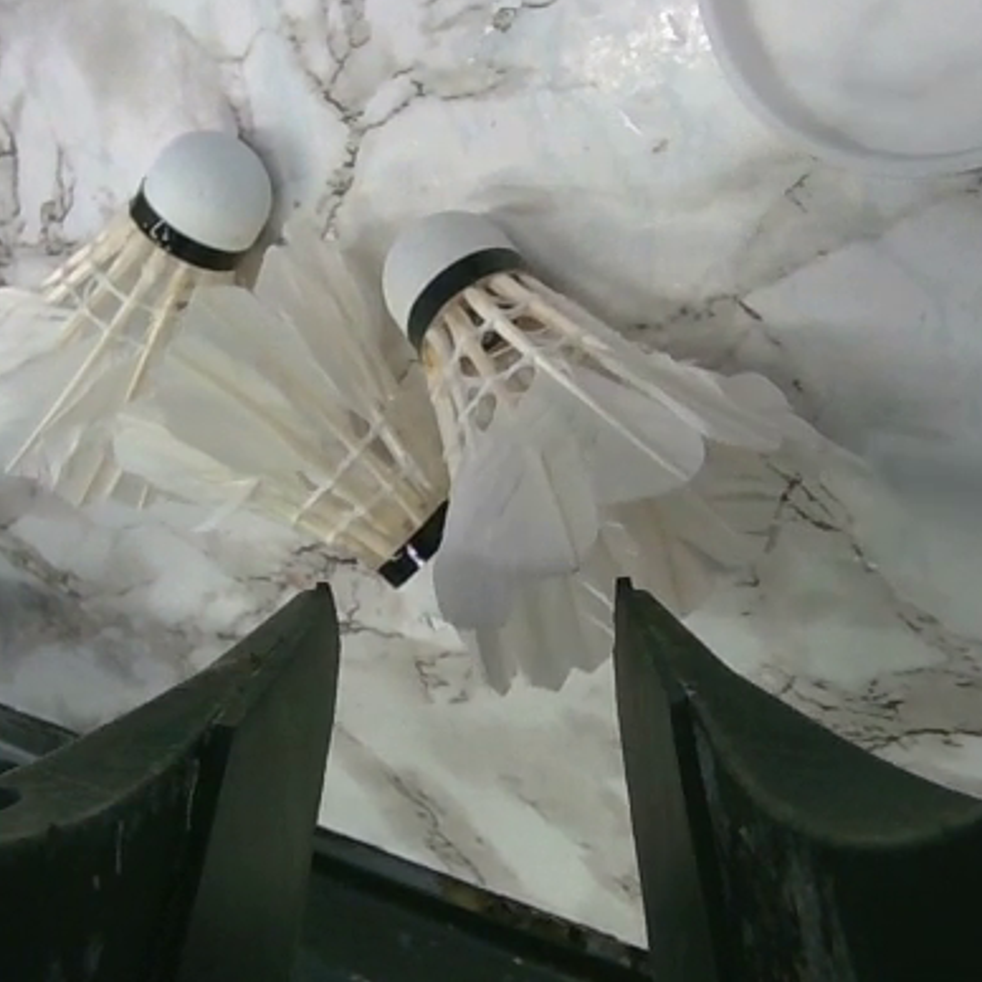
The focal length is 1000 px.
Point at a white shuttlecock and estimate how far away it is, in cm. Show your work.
Location: (56, 355)
Edge pixels: (26, 474), (170, 144)
Apparent span = sqrt((170 - 26)^2 + (474 - 144)^2) = 360 px
Physical span ≈ 8.1 cm
Depth = focal length * physical span / apparent span = 1000 * 8.1 / 360 = 22.5 cm
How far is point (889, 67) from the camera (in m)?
0.142
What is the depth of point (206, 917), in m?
0.085
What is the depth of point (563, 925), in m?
0.268
